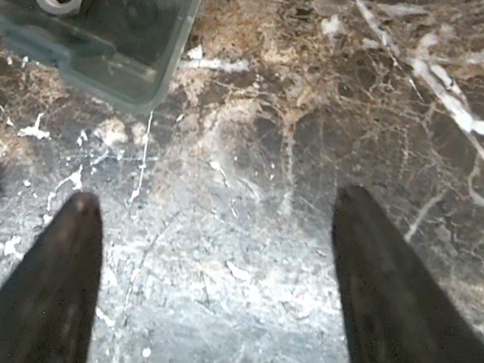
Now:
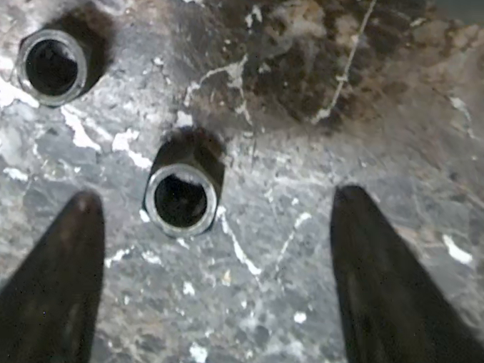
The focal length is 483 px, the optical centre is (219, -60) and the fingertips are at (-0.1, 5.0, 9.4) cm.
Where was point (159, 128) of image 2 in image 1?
[33, 230]
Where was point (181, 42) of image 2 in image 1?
[39, 166]
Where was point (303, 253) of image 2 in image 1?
[139, 300]
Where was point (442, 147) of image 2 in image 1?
[212, 198]
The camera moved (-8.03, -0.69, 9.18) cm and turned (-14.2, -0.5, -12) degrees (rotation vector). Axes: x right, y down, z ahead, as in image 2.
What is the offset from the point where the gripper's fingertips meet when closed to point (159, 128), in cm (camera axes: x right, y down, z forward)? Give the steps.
Same point in image 1: (33, 230)
Lens distortion: small
With the camera's turn undone = (33, 230) rotated by (14.2, 0.5, 12) degrees = (16, 47)
Disparity in x = 16 - 159 = -143 px
Pixels from centre = 16 - 219 = -203 px
Depth = (focal length * move right - pixels from centre * move ahead) / disparity = (483 * (-8.03) - (-203) * 9.18) / (-143) = (-3878.49 - (-1863.54)) / (-143) = -2014.95 / (-143) = 14.1 cm
Right of the camera ~ -1.8 cm
Down from the camera ~ 5.1 cm
Offset = (right, down, depth) - fingertips = (-1.8, 5.1, 14.1) - (-0.1, 5.0, 9.4) = (-1.7, 0.1, 4.7) cm
Between the fingers? no
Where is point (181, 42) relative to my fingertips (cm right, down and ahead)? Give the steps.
Same point in image 1: (39, 166)
Lens distortion: small
With the camera's turn undone = (39, 166) rotated by (14.2, 0.5, 12) degrees = (28, -5)
Disparity in x = 28 - 181 = -153 px
Pixels from centre = 28 - 219 = -191 px
Depth = (focal length * move right - pixels from centre * move ahead) / disparity = (483 * (-8.03) - (-191) * 9.18) / (-153) = (-3878.49 - (-1753.38)) / (-153) = -2125.11 / (-153) = 13.9 cm
Right of the camera ~ -1.1 cm
Down from the camera ~ 2.7 cm
Offset = (right, down, depth) - fingertips = (-1.1, 2.7, 13.9) - (-0.1, 5.0, 9.4) = (-1.0, -2.3, 4.5) cm
Between the fingers? no
